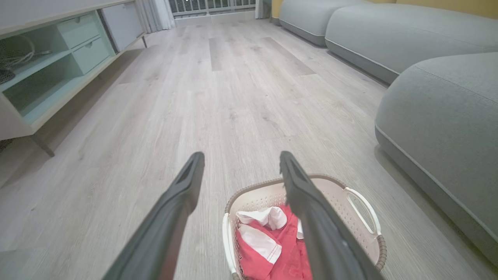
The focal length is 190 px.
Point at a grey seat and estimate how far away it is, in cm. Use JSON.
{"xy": [436, 121], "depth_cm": 45.6}
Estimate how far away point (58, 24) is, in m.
0.96
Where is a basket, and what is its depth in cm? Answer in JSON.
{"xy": [262, 195], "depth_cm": 48.9}
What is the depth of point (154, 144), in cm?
88.8
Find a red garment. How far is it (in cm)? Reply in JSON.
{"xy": [291, 268], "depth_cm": 40.6}
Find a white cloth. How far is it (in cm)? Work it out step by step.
Location: (270, 216)
Edges: (241, 222), (286, 216)
Size in pixels = sqrt((286 - 241)**2 + (222 - 216)**2) = 45 px
Physical size ~ 11.3 cm
Distance from the camera = focal length * physical size / size in pixels = 190 * 11.3 / 45 = 47.7 cm
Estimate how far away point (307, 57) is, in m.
1.68
